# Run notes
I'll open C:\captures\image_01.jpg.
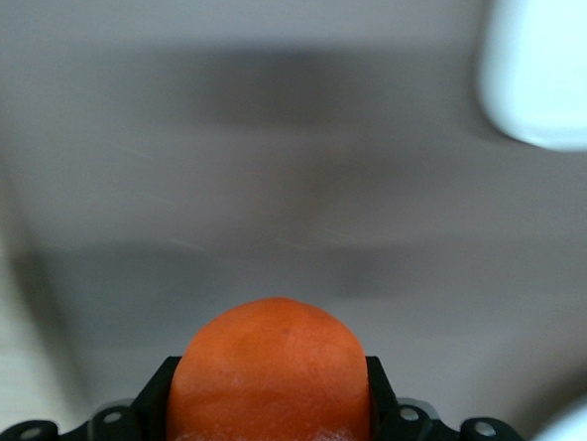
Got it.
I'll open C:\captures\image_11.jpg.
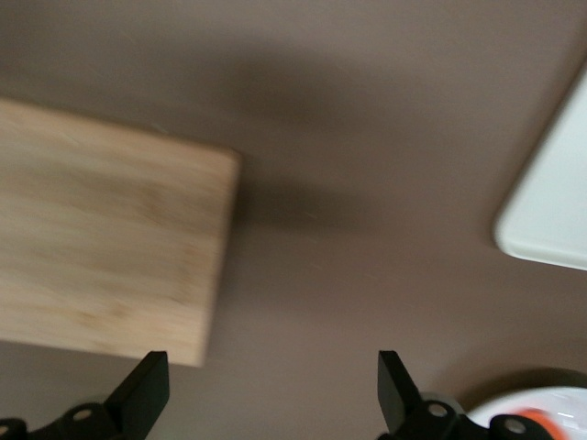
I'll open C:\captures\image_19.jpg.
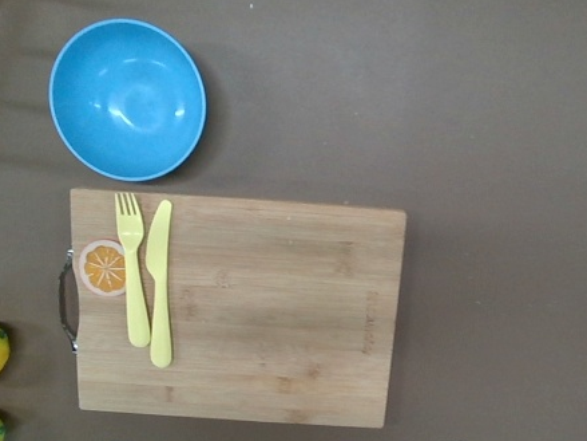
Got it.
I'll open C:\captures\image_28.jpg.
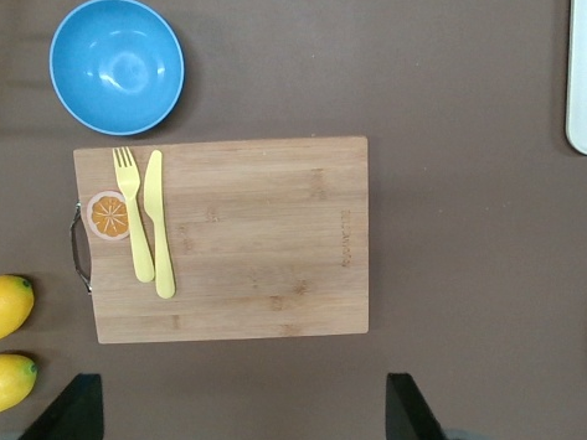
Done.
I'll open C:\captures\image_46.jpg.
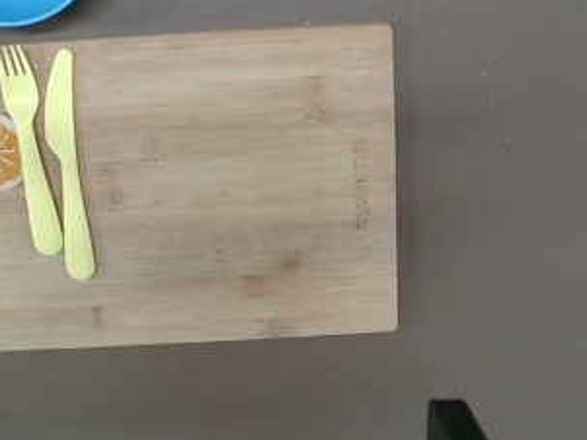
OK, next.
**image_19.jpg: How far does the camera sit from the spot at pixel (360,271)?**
around 515 mm

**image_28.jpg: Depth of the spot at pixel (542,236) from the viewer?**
around 582 mm

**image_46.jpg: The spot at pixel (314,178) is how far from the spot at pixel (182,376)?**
around 196 mm

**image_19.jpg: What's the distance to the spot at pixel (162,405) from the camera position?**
around 548 mm

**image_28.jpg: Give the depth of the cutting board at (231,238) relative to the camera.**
around 553 mm

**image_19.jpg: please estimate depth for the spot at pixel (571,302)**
around 524 mm

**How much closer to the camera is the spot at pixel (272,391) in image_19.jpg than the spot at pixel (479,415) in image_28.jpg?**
94 mm

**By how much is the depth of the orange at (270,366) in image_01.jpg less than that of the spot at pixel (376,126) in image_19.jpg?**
389 mm

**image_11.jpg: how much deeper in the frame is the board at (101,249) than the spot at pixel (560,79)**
around 40 mm

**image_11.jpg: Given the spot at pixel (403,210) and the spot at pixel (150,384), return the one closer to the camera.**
the spot at pixel (150,384)

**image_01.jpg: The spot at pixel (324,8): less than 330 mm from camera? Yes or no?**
yes

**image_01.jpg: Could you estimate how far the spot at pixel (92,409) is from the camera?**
around 251 mm

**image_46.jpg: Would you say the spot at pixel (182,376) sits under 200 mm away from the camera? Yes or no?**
no

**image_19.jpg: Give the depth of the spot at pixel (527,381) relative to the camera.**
around 539 mm

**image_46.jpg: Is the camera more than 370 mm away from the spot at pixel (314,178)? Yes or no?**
yes

